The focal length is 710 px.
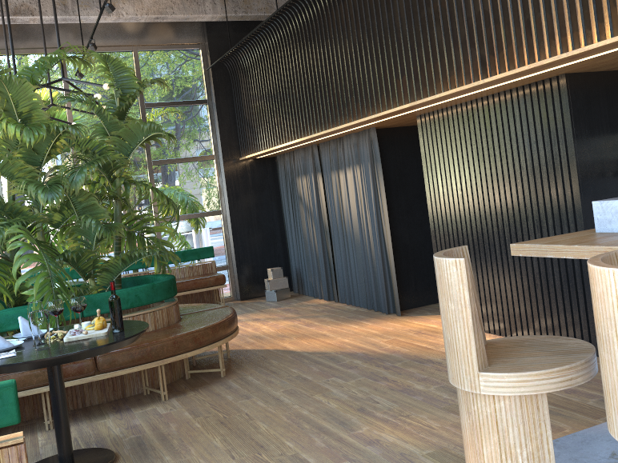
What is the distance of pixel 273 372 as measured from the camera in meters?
5.89

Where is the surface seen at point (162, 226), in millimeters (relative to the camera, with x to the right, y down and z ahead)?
(-1431, -51, 7055)

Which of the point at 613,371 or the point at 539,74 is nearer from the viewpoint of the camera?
the point at 613,371

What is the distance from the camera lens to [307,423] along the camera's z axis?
447cm

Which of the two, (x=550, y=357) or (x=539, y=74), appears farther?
(x=539, y=74)

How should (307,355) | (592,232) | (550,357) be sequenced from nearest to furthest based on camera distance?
(550,357), (592,232), (307,355)

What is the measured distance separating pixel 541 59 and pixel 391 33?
1918 mm

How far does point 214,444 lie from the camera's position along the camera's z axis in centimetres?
433

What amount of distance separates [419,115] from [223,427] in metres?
3.53

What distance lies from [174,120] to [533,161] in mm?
6184

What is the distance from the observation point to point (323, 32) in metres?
7.32

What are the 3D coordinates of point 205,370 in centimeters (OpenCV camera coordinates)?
(-85, 115, 601)

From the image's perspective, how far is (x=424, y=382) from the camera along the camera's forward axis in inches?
196

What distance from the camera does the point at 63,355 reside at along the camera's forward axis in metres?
3.73

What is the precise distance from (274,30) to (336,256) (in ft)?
9.34

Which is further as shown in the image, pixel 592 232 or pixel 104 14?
pixel 104 14

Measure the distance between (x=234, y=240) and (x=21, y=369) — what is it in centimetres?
664

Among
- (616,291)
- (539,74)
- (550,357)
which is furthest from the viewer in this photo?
(539,74)

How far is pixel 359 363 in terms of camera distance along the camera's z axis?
228 inches

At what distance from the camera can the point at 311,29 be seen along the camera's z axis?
7495mm

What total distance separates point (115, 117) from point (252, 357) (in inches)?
96.9

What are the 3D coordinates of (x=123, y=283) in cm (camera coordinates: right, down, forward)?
(-174, 48, 680)

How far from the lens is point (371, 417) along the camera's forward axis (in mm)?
4401
